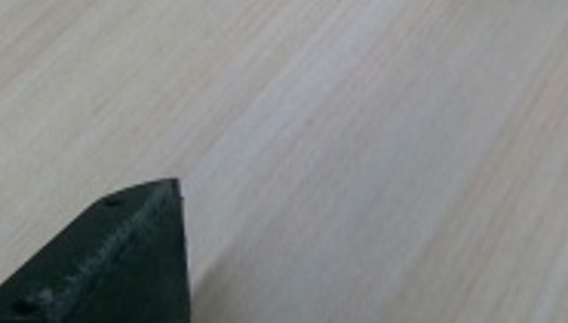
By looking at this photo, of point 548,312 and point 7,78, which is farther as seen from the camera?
point 7,78

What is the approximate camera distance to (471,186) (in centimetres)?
11.3

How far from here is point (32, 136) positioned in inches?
5.01

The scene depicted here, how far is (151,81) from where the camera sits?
0.428 ft

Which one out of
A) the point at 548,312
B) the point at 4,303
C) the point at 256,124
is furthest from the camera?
the point at 256,124

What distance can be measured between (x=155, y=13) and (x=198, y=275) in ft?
0.184

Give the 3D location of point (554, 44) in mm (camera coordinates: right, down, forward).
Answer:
(53, -23, 125)

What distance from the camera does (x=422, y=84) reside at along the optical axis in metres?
0.124

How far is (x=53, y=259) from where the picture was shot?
0.069 meters

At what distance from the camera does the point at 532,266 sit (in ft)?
0.344

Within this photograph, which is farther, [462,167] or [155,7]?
[155,7]

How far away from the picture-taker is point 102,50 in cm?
13.5

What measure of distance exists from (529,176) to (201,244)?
5.8cm

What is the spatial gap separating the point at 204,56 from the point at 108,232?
2.49 inches

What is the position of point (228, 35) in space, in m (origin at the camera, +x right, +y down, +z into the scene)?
(-0.010, -0.025, 0.134)

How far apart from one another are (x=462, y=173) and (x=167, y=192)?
0.053 m

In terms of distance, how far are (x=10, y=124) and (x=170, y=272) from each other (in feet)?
0.189

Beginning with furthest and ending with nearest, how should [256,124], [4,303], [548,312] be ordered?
[256,124], [548,312], [4,303]

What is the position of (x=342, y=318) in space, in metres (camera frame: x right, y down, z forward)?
(0.009, 0.025, 0.105)

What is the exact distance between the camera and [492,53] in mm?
126

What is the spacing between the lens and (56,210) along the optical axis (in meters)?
0.120

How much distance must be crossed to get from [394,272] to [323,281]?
1.2 cm
